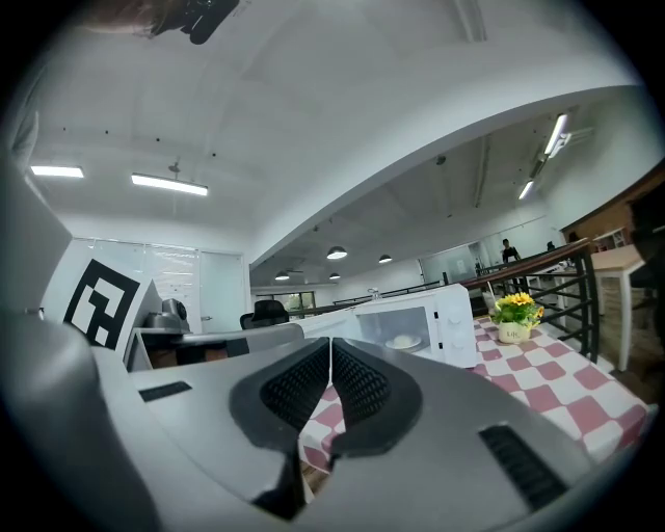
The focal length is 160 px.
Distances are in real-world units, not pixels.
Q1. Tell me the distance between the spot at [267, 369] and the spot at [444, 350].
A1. About 0.53 m.

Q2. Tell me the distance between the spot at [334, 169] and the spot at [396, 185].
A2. About 1.68 m.

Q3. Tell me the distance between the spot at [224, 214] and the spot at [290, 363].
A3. About 4.24 m.

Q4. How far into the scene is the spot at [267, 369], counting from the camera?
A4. About 0.07 m.

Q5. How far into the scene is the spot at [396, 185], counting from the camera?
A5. About 2.83 m.

